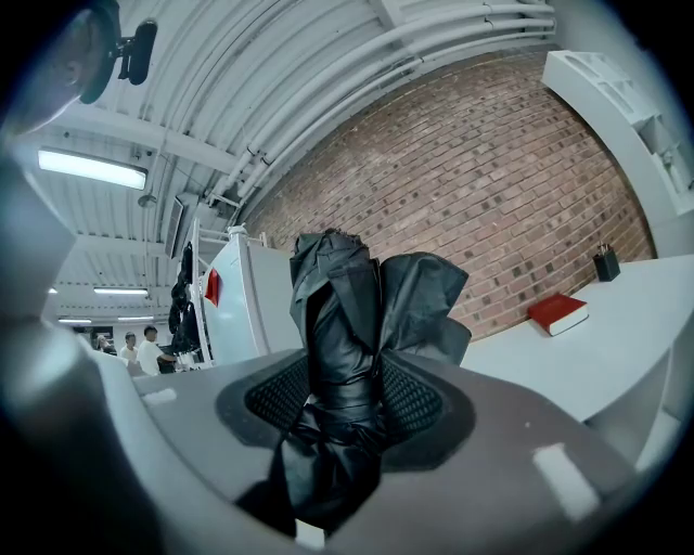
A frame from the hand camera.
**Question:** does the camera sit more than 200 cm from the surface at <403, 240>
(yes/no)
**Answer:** No.

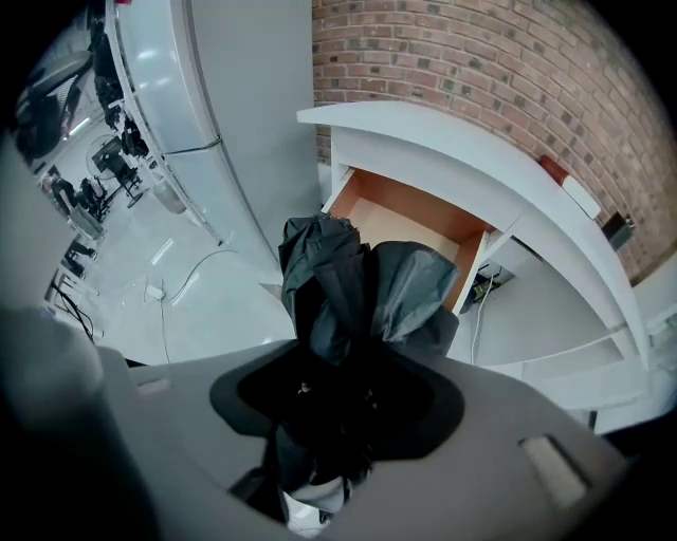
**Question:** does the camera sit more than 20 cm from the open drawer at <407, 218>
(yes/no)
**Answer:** Yes.

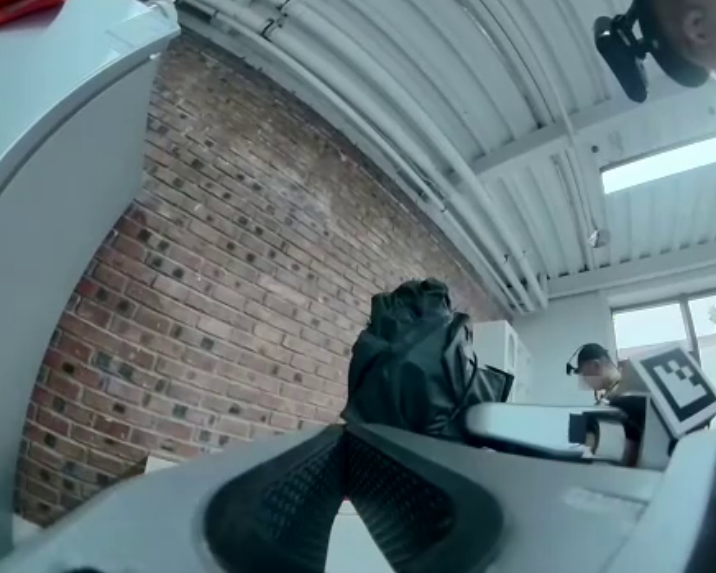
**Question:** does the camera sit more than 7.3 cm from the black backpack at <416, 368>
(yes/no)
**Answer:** Yes.

